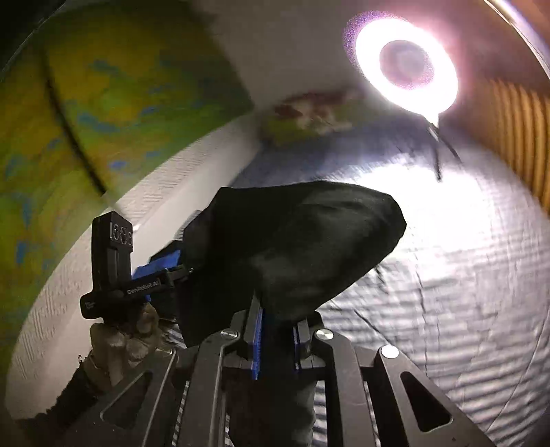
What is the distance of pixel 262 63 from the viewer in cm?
141.1

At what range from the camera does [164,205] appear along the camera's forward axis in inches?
39.15

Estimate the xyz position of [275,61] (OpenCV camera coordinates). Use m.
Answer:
(-0.004, -1.492, 1.368)

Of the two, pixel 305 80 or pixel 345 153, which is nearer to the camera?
pixel 345 153

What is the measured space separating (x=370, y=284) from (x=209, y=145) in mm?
1326

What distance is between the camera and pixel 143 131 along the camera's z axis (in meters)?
0.860

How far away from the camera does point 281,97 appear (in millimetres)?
1593

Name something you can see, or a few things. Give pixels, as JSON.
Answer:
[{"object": "black pants", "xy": [295, 240]}, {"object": "green-yellow wall hanging", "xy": [85, 113]}]

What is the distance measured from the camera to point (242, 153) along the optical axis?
160.1 centimetres

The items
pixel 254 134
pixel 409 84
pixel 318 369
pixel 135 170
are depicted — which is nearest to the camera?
pixel 318 369

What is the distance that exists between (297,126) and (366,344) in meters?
1.409

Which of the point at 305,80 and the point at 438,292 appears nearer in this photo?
the point at 438,292

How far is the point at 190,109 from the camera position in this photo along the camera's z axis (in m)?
1.149

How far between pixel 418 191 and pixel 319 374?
56.6 cm

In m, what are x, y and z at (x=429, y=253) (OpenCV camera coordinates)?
(0.297, 0.035, 0.330)

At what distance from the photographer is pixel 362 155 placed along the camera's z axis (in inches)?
30.66

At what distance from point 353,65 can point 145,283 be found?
186.9cm

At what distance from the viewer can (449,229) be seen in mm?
335
